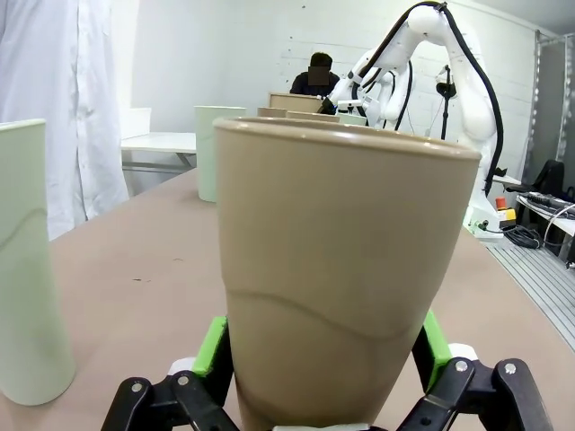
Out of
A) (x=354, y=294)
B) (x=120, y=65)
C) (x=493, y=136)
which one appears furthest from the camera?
(x=120, y=65)

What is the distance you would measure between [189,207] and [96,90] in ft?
1.208

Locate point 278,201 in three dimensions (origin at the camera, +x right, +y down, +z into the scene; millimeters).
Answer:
(-3, -6, 63)

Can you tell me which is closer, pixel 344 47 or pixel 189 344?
pixel 189 344

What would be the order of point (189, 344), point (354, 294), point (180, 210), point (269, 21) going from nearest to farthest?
point (354, 294) < point (189, 344) < point (180, 210) < point (269, 21)

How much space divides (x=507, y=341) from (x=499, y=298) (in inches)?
3.29

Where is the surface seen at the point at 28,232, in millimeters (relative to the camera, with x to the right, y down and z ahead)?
(-130, 0, 122)

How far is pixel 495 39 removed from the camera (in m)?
2.837

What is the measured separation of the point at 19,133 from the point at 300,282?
13.8 centimetres

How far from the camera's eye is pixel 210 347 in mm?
110

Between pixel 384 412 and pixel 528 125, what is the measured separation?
14.649 feet

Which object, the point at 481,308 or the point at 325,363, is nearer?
the point at 325,363

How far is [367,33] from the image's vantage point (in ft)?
9.986

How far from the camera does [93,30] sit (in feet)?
1.681

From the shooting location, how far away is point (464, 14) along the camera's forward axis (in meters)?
2.775

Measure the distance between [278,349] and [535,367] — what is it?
0.835ft

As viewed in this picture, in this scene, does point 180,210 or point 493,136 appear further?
point 493,136

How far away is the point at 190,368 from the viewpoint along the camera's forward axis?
10.0 centimetres

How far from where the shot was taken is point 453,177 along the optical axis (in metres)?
0.062

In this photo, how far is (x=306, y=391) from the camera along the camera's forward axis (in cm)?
8.5

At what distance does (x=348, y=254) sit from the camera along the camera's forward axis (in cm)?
6.5

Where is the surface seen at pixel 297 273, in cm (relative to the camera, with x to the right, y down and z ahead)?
(0.1, 0.9, 6.9)

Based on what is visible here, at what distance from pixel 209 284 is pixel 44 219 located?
7.11 inches
